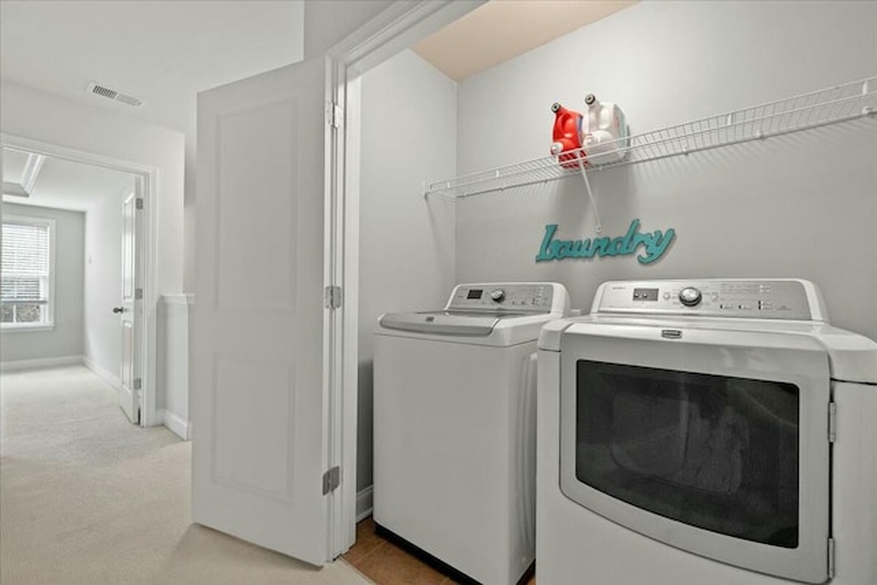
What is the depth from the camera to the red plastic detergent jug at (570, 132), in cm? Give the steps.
Edges: (564, 105), (563, 168)
Real size across the view ≈ 27.2 cm
Size in the image = sqrt((564 - 563)^2 + (168 - 105)^2) = 63 px
Focal length ≈ 410 px
Distance from the camera = focal length * real size / size in the image = 410 * 27.2 / 63 = 177.0 cm
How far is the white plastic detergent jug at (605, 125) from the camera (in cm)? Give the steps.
Edges: (593, 93), (597, 166)
Real size across the view ≈ 30.6 cm
Size in the image = sqrt((597 - 593)^2 + (166 - 93)^2) = 73 px
Distance from the camera = focal length * real size / size in the image = 410 * 30.6 / 73 = 171.9 cm
